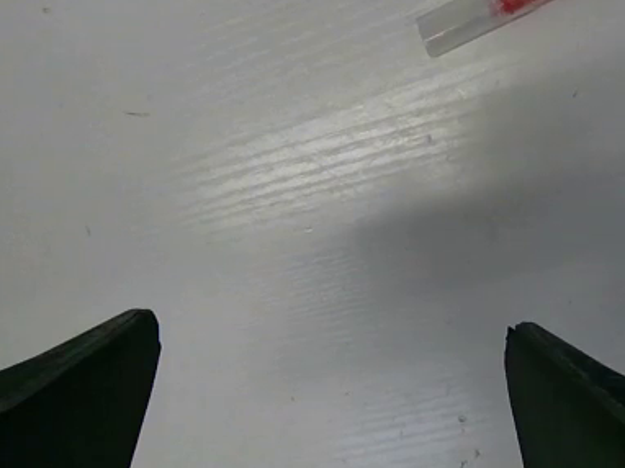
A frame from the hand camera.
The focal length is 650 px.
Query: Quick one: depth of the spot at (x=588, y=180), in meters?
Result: 0.226
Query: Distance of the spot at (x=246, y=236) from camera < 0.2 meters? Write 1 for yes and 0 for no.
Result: 0
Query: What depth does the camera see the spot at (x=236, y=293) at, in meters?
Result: 0.270
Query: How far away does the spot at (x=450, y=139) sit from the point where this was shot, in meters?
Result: 0.237
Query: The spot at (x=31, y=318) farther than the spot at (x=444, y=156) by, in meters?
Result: 0.060
